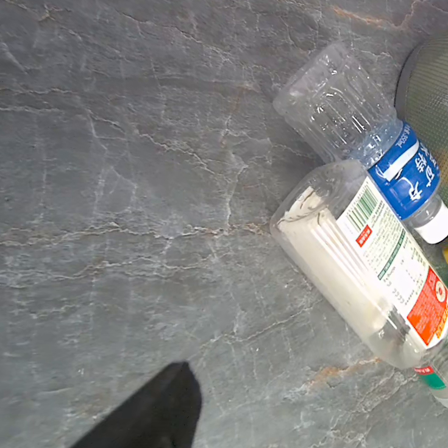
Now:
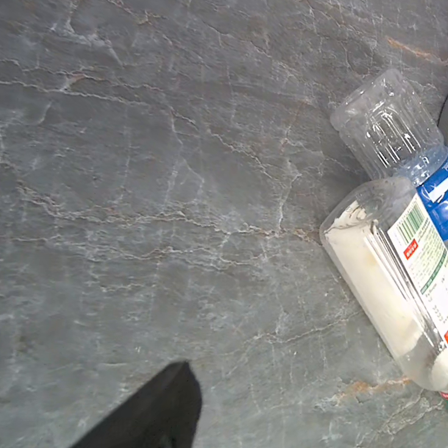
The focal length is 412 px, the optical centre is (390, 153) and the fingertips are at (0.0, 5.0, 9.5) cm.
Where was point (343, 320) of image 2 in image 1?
[306, 309]
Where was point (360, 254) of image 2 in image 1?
[314, 245]
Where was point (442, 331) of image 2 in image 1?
[404, 313]
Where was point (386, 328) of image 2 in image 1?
[350, 313]
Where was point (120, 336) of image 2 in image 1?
[59, 361]
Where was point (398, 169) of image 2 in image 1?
[349, 151]
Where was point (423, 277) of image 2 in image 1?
[380, 262]
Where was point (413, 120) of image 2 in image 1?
[360, 97]
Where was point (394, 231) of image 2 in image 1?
[344, 220]
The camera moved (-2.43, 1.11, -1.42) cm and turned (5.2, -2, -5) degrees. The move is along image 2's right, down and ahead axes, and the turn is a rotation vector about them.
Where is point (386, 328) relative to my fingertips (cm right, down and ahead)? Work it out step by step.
In image 1: (350, 313)
Lens distortion: small
Corrected for the turn = (350, 313) rotated by (-5.2, 2, 5) degrees = (347, 353)
Parallax in x = 347 - 386 = -39 px
Pixels from centre = 347 - 390 = -43 px
Depth = (focal length · move right - pixels from centre · move ahead) / parallax = (412 · (-2.43) - (-43) · (-1.42)) / (-39) = (-1001.16 - 61.06) / (-39) = -1062.22 / (-39) = 27.2 cm
Right of the camera ≈ -0.2 cm
Down from the camera ≈ 10.8 cm
Offset = (right, down, depth) - fingertips = (-0.2, 10.8, 27.2) - (0.0, 5.0, 9.5) = (-0.2, 5.8, 17.7) cm
Between the fingers? no
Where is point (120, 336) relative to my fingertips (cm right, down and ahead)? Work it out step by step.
In image 1: (59, 361)
Lens distortion: small
Corrected for the turn = (59, 361) rotated by (-5.2, 2, 5) degrees = (48, 373)
Parallax in x = 48 - 120 = -72 px
Pixels from centre = 48 - 390 = -342 px
Depth = (focal length · move right - pixels from centre · move ahead) / parallax = (412 · (-2.43) - (-342) · (-1.42)) / (-72) = (-1001.16 - 485.64) / (-72) = -1486.8 / (-72) = 20.6 cm
Right of the camera ≈ -13.5 cm
Down from the camera ≈ 8.6 cm
Offset = (right, down, depth) - fingertips = (-13.5, 8.6, 20.6) - (0.0, 5.0, 9.5) = (-13.5, 3.6, 11.1) cm
Between the fingers? no
